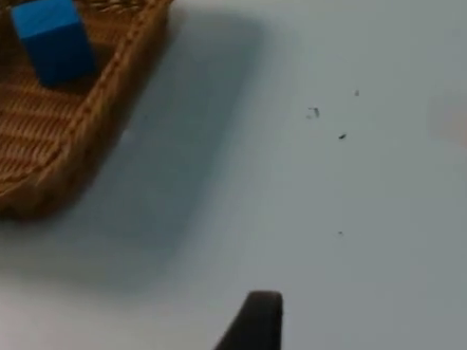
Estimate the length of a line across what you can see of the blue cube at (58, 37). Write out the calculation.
True size ≈ 5.1 cm
Edges: (26, 49), (83, 28)
Size in the image = √((83 - 26)² + (49 - 28)²) = 61 px
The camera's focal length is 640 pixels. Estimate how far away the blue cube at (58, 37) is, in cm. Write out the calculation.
Distance = focal length × true size / size in the image = 640 × 5.1 / 61 = 53.5 cm
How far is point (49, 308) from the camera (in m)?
0.45
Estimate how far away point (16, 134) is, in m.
0.55
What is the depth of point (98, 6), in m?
0.66
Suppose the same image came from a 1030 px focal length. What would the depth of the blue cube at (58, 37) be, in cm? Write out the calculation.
Distance = focal length × true size / size in the image = 1030 × 5.1 / 61 = 86.1 cm
